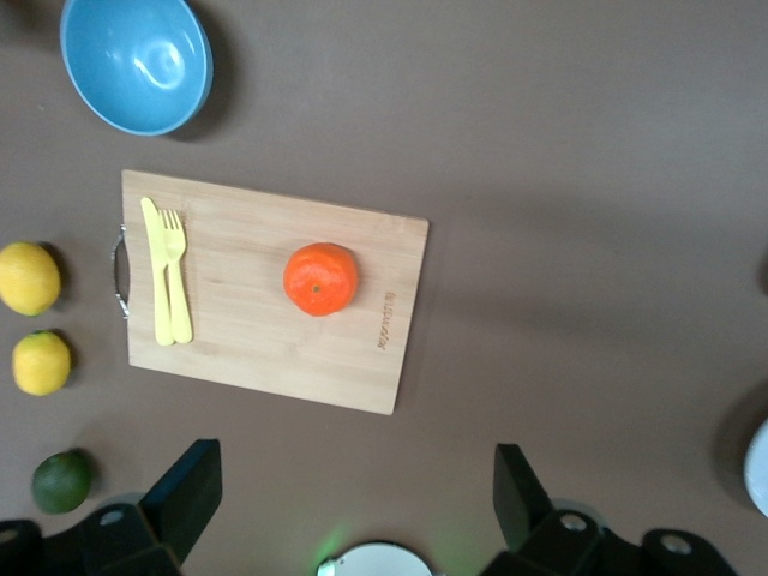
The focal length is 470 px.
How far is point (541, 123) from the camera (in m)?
0.454
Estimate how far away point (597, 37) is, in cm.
42.7
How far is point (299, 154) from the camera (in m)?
0.482
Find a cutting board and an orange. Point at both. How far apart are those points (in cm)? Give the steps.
Cutting board: pixel (257, 342), depth ≈ 54.5 cm
Orange: pixel (321, 270), depth ≈ 45.1 cm
Difference in the image plane ≈ 11.9 cm
Depth difference = 54.5 - 45.1 = 9.4 cm
Total distance = √(difference in the image plane² + depth difference²) = √(11.9² + 9.4²) = 15.2 cm
